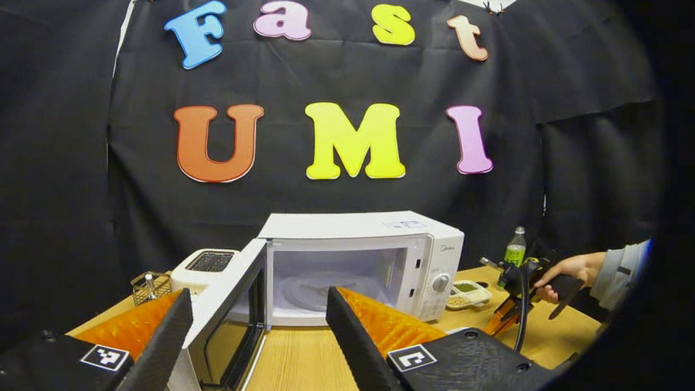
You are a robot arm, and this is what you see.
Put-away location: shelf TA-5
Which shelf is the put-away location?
The put-away location is shelf TA-5.

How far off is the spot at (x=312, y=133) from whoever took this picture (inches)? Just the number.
34.2

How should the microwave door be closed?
Push it gently until it latches.

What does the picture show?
A white microwave with its door open sits on a wooden table in front of a black cloth backdrop with colourful letters.

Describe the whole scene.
A white microwave stands open on a light wooden table, with two orange and black gripper fingers in the foreground. Behind it, colourful letters spelling "Fast UMI" hang on black cloth. On the right, a hand holds a dark device near a bottle and a small container.

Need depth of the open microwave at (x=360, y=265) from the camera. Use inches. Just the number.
27.3

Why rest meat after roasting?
To help it keep its juices.

